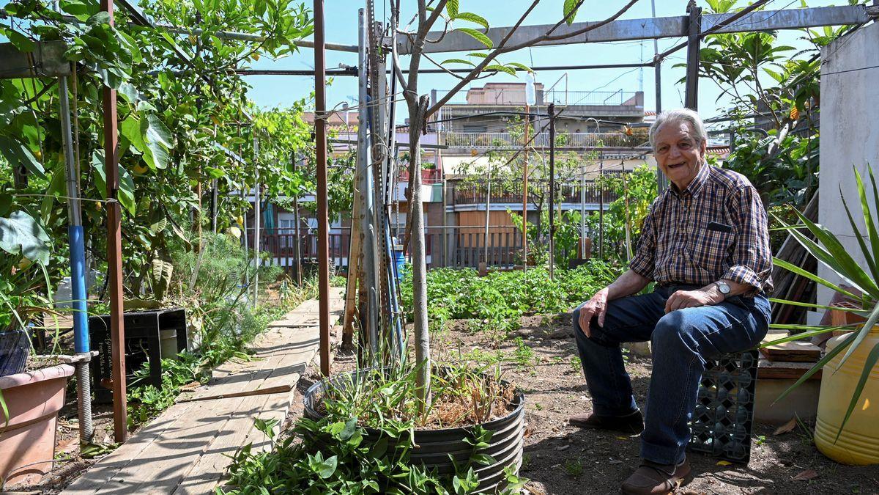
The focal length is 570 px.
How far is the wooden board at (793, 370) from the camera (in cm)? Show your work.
Endpoints: (757, 370), (821, 371)
Actual span ≈ 27.6 cm
Apparent span = sqrt((821 - 757)^2 + (371 - 370)^2) = 64 px
Distance = focal length * actual span / apparent span = 570 * 27.6 / 64 = 245.8 cm
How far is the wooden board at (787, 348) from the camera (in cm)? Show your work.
Endpoints: (759, 348), (821, 350)
Actual span ≈ 26.5 cm
Apparent span = sqrt((821 - 759)^2 + (350 - 348)^2) = 62 px
Distance = focal length * actual span / apparent span = 570 * 26.5 / 62 = 243.6 cm
